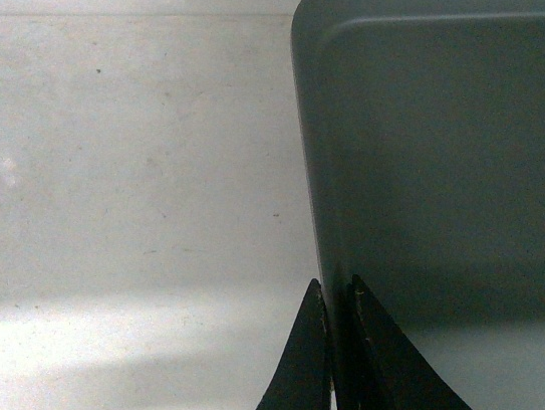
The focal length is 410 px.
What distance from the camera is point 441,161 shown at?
0.404ft

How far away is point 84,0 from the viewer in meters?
0.290

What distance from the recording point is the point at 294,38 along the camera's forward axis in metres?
0.143

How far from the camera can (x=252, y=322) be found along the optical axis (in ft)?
0.594

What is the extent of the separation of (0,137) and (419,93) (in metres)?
0.227

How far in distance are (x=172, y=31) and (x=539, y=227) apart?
266 millimetres

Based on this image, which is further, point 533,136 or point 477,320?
point 533,136

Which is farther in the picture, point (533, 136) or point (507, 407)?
point (533, 136)

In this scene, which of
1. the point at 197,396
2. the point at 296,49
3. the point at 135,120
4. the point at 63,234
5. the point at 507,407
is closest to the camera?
the point at 507,407

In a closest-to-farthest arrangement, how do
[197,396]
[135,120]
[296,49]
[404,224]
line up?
1. [404,224]
2. [296,49]
3. [197,396]
4. [135,120]

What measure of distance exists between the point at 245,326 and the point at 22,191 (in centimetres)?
13.7

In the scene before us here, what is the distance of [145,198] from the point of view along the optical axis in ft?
0.707

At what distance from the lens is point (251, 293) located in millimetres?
187

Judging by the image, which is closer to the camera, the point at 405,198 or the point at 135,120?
the point at 405,198

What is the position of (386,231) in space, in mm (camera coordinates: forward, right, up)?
(112, 32, -7)

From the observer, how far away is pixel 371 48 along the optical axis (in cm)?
14.6

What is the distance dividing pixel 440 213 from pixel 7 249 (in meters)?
0.195

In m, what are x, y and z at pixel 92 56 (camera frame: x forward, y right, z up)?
(0.274, -0.119, 0.099)

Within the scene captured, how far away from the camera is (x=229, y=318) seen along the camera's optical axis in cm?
18.2

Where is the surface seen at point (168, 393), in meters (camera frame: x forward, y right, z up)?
(0.164, -0.042, -0.075)

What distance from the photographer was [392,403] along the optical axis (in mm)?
65

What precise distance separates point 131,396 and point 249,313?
0.185ft

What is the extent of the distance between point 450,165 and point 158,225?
5.62 inches
